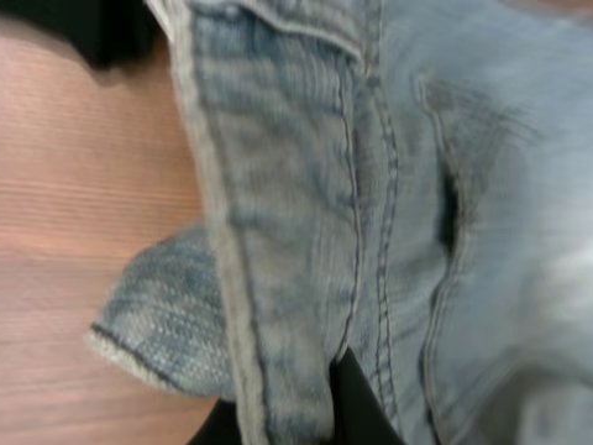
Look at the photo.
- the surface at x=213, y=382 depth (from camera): 9.5 cm
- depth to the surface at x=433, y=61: 15.8 cm
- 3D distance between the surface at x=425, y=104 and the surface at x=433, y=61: 1.7 cm
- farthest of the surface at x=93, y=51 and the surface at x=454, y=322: the surface at x=454, y=322
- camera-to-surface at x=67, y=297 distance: 18.0 cm
